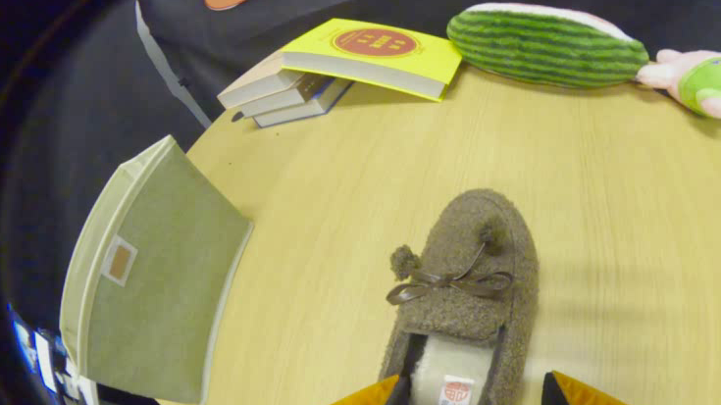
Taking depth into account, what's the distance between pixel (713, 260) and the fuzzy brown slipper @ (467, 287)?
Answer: 227 mm
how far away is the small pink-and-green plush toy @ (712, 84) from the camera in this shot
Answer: 183 mm
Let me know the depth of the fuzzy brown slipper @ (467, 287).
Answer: 165 mm
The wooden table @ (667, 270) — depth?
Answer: 160 mm
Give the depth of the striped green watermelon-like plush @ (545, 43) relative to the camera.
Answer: 318 mm
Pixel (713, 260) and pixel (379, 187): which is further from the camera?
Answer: pixel (379, 187)
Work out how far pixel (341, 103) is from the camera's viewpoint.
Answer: 538 mm
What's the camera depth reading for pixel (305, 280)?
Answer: 322 mm
